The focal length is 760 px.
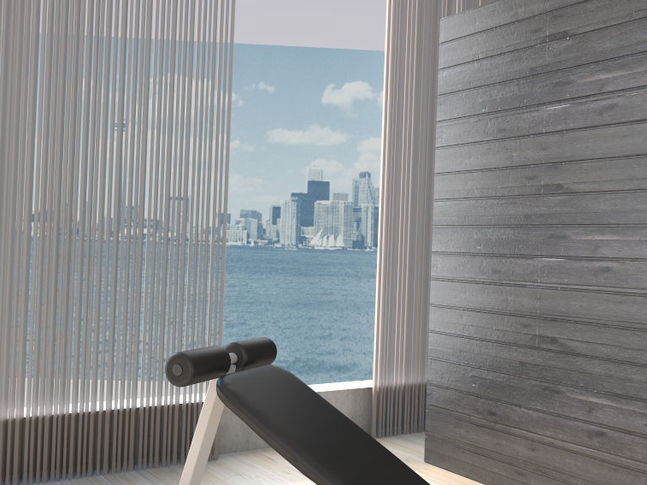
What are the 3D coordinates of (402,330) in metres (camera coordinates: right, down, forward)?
(0.43, 0.48, 4.19)

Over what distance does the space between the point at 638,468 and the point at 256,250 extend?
30189mm

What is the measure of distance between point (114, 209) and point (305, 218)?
97.3ft

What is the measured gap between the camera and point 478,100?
3.47 m

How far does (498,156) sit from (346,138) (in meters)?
30.0

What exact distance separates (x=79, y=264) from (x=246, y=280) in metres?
29.6

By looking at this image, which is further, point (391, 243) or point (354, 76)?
point (354, 76)

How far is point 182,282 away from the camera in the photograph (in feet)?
11.2

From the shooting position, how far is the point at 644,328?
9.08ft

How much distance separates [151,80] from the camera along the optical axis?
106 feet

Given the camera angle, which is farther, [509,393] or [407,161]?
[407,161]

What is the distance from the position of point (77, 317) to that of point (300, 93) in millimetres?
30527

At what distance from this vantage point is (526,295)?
3.21 metres

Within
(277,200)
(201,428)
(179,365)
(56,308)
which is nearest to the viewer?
(179,365)

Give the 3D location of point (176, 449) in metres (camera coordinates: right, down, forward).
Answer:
(-0.67, 0.94, 3.42)

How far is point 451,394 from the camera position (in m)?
3.54

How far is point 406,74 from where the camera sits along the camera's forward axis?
4211 mm

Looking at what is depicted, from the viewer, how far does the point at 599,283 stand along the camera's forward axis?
2924 mm

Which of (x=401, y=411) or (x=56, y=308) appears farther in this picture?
(x=401, y=411)

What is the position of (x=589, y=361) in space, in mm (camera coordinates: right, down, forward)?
(1020, 456, 2949)

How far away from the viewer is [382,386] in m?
4.11

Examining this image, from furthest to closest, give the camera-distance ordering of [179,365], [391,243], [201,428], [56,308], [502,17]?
1. [391,243]
2. [502,17]
3. [56,308]
4. [201,428]
5. [179,365]

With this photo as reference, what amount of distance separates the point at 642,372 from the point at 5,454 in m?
2.48
